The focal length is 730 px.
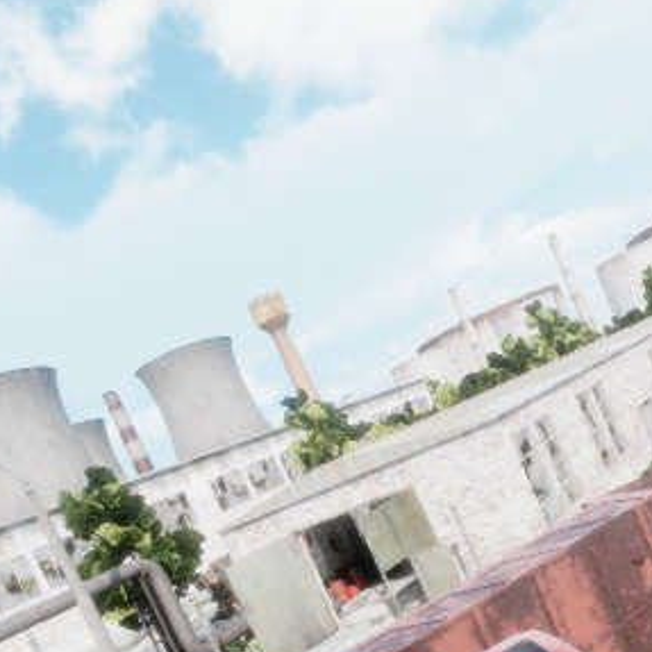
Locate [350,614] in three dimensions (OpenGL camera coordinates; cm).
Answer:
(94, -1109, -2645)

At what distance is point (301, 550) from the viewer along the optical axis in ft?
83.7

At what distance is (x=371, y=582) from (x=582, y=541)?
72.3 ft

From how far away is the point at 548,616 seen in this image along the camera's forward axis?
32.4 feet

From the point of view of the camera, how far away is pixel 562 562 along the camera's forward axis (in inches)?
403

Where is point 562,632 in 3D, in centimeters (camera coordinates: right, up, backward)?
(350, -458, -982)

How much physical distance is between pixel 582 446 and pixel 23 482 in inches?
710

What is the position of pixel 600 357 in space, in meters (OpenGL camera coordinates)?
(12.05, -1.46, -30.54)

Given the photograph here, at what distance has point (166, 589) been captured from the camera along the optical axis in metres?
27.3

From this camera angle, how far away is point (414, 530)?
2177 cm

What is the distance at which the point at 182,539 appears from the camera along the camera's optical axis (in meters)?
29.6

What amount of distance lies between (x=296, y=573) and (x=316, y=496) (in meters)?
2.99

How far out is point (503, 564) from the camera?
11.2 m

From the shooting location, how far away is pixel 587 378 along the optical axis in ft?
90.8

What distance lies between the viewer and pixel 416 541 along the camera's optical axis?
21.6 m

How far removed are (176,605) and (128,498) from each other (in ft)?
16.1

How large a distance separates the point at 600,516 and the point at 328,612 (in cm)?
1628
